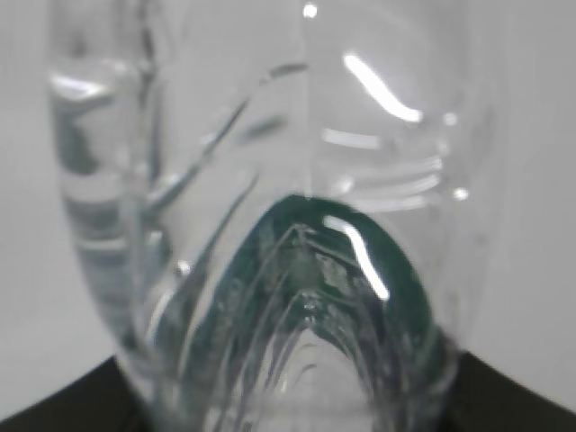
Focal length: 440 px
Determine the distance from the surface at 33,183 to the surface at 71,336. 12.7 centimetres
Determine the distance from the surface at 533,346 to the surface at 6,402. 33.7 centimetres
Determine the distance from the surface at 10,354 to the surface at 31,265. 5.7 centimetres
